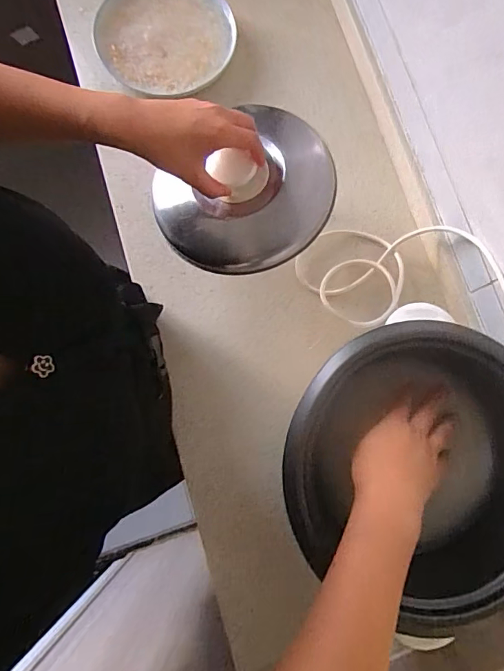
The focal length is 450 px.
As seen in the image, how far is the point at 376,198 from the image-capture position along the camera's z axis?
614 mm

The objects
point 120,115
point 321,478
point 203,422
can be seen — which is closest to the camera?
point 120,115

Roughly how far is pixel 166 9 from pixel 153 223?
1.081 feet

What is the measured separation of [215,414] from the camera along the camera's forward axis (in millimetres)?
610

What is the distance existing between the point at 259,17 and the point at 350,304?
1.584 feet

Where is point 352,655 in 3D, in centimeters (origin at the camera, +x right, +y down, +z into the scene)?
(6.7, 20.0, 30.7)

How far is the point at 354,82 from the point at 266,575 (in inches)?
26.49

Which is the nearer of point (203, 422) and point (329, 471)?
point (329, 471)

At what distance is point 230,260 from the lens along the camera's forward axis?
0.491 metres

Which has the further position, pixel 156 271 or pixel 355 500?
pixel 156 271

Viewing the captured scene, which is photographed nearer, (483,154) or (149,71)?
(483,154)

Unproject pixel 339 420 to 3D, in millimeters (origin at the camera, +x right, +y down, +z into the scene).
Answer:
(94, 86, 481)

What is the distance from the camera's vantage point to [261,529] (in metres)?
0.578

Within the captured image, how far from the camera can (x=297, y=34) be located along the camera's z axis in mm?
657

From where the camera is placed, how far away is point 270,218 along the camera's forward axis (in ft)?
1.560

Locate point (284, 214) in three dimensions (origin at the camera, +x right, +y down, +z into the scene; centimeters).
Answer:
(3.6, -13.0, 47.0)

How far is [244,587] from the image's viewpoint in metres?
0.552

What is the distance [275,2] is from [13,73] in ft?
1.537

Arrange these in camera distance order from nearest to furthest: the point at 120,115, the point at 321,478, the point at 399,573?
1. the point at 399,573
2. the point at 120,115
3. the point at 321,478

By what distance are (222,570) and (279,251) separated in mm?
371

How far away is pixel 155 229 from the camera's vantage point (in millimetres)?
629

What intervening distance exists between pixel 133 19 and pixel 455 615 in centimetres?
81.4

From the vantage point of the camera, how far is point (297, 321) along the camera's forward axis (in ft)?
1.994
